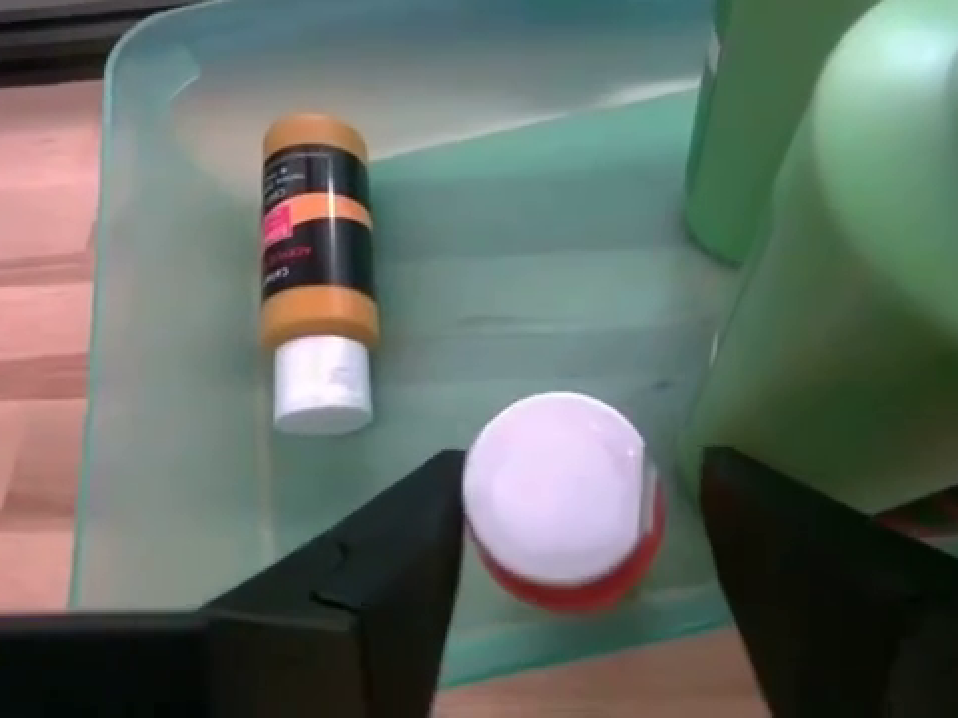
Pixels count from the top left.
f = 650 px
Q1. If you push the white cap at (324,407) sideways from its left side, as seen from the camera, does it move toward the gripper or away from the gripper?
A1. toward the gripper

Q2. If this photo were rotated 90 degrees clockwise, would the white cap at (324,407) end up nearer the bottom or top?
A2. top

Q3. As the camera sees it, are both 'the gripper isn't left of the orange bottle at (318,318)' and 'the orange bottle at (318,318) isn't right of the gripper' true?
A3. yes

